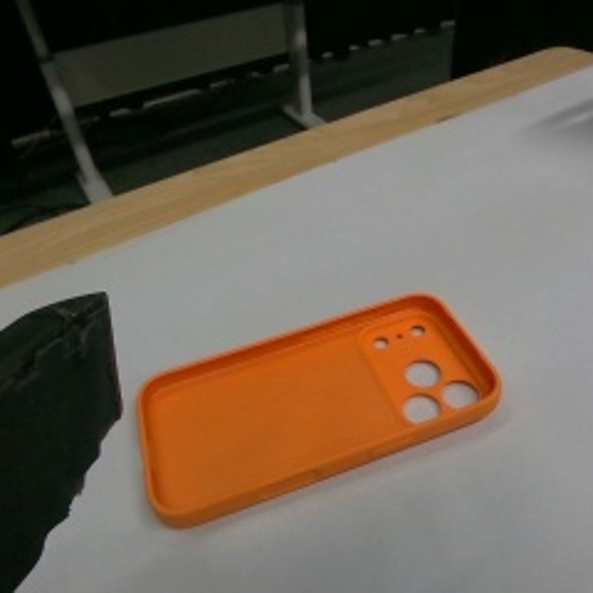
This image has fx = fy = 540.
How big is the orange phone case at (317, 401) along its longest side? Roughly is fine.
Answer:
6 in
